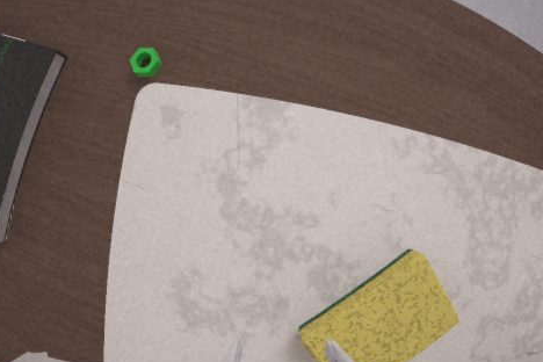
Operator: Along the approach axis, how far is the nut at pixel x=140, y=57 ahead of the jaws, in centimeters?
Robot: 7.2 centimeters
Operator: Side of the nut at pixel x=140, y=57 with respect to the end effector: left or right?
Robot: Left
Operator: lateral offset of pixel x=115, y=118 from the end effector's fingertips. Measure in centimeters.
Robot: 12.0 centimeters left
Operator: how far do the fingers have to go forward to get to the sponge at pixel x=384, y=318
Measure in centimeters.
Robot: 5.9 centimeters
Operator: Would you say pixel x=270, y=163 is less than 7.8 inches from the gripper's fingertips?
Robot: Yes
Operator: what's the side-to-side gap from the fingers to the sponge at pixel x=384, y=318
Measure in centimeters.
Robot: 7.1 centimeters right
